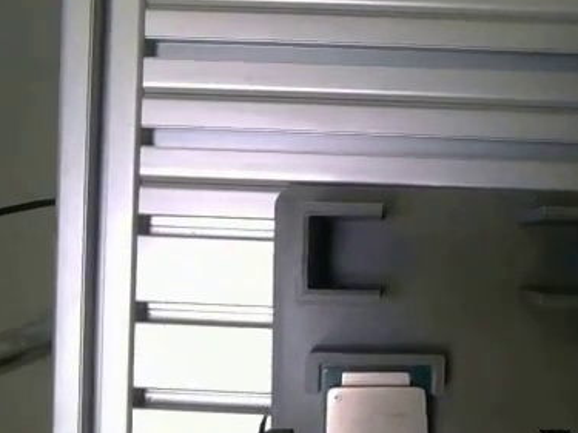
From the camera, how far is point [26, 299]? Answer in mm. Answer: 1184
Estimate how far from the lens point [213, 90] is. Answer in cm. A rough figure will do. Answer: 29
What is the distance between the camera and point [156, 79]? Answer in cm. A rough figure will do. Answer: 29
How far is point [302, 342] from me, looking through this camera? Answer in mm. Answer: 266
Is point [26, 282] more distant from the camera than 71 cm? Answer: yes
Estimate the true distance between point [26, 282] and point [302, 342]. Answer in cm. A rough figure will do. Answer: 104
